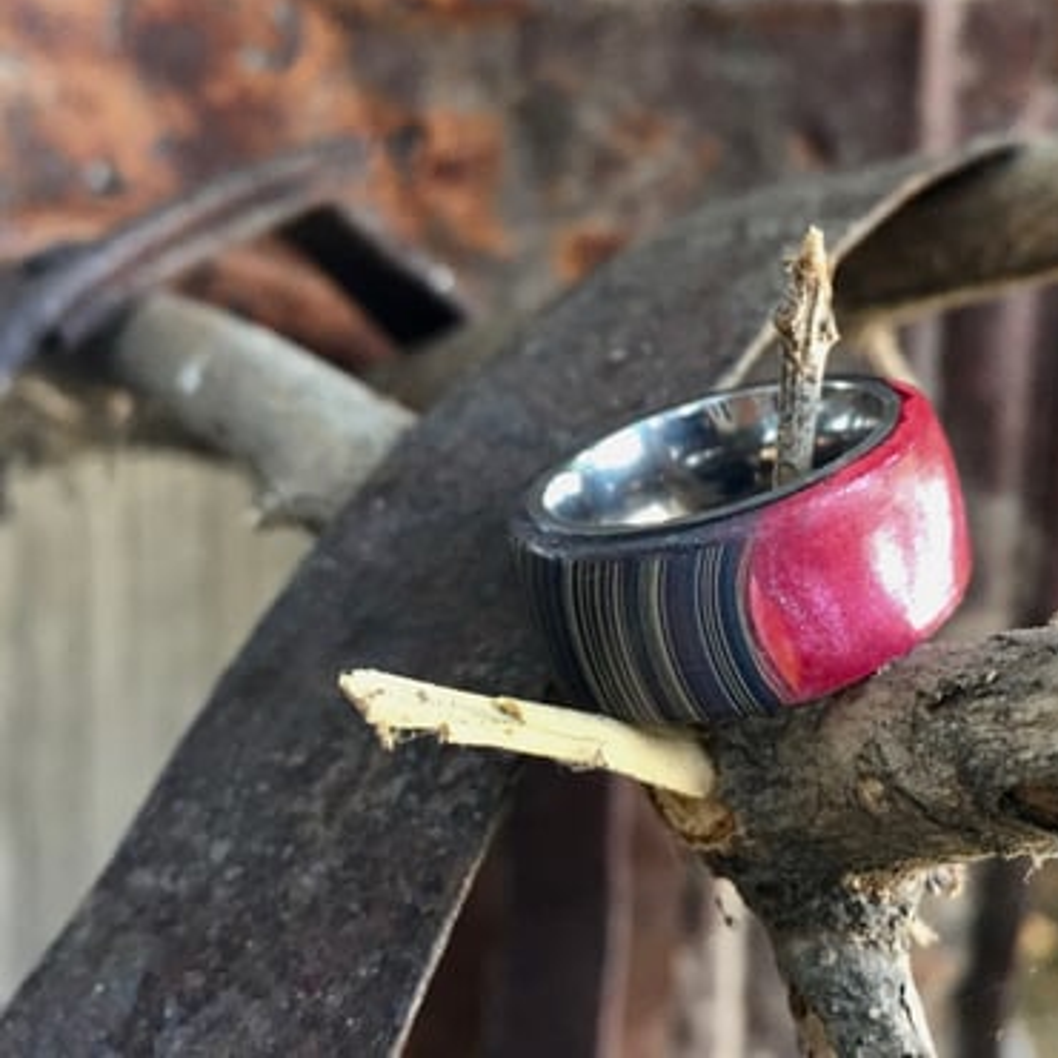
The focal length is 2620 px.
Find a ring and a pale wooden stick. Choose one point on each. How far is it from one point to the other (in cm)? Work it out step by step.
Ring: pixel (742, 556), depth ≈ 13.0 cm
Pale wooden stick: pixel (530, 730), depth ≈ 12.9 cm
Difference in the image plane ≈ 1.3 cm
Depth difference = 13.0 - 12.9 = 0.1 cm
Distance = sqrt(difference in the image plane^2 + depth difference^2) = sqrt(1.3^2 + 0.1^2) = 1.3 cm
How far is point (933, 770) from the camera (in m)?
0.129
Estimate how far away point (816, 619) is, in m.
0.132
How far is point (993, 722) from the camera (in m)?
0.126
